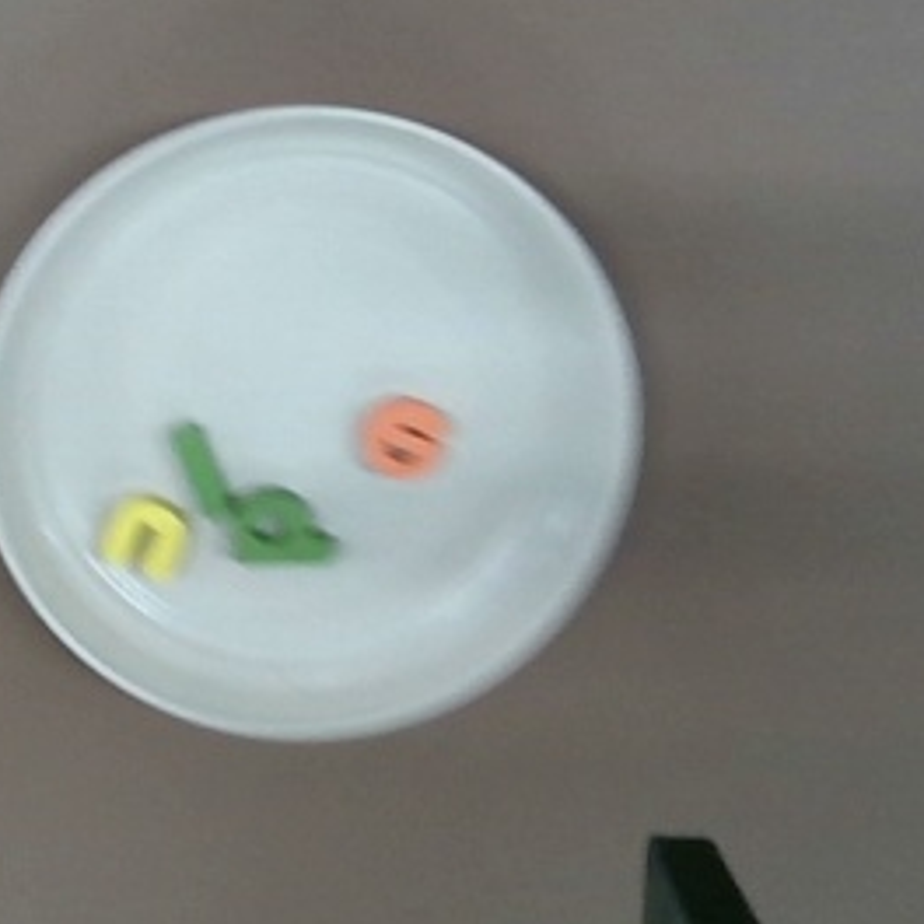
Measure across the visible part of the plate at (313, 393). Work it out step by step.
Actual span ≈ 19.8 cm
Opposite edges: (306, 110), (306, 736)
Span in pixels = 736 - 110 = 626 px
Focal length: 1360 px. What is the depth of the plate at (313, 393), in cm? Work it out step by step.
Depth = focal length · actual span / span in pixels = 1360 · 19.8 / 626 = 43.0 cm
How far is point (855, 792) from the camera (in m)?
0.479
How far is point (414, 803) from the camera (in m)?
0.469
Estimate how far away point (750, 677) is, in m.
0.466
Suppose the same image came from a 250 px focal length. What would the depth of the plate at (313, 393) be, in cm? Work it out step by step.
Depth = focal length · actual span / span in pixels = 250 · 19.8 / 626 = 7.9 cm
